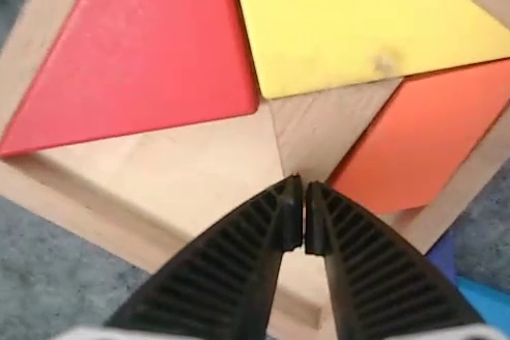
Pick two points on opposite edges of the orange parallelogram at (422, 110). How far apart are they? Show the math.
Actual size ≈ 2.7 cm
Edges: (396, 89), (472, 149)
Size in pixels = √((472 - 396)² + (149 - 89)²) = 97 px
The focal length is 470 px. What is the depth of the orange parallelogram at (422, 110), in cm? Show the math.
Distance = focal length × actual size / size in pixels = 470 × 2.7 / 97 = 13.1 cm
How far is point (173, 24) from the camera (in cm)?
11.5
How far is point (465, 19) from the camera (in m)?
0.118
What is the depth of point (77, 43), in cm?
11.6
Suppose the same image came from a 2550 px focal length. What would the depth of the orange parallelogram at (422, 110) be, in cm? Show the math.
Distance = focal length × actual size / size in pixels = 2550 × 2.7 / 97 = 71.0 cm
